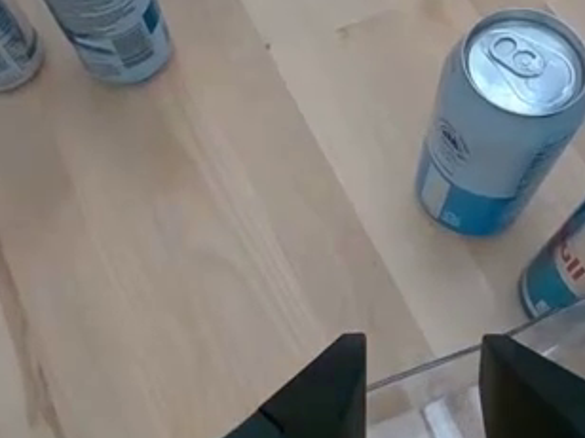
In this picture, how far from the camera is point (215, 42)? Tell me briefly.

Approximately 16.2 in.

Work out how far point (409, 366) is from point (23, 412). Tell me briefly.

They're about 7.8 in apart.

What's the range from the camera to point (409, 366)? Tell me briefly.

Estimated at 12.5 in.

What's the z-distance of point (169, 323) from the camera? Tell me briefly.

About 13.3 in from the camera.

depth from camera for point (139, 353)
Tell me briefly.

Its depth is about 13.1 in.

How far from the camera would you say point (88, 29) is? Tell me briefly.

About 14.0 in from the camera.

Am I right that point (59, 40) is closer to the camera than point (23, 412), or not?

No

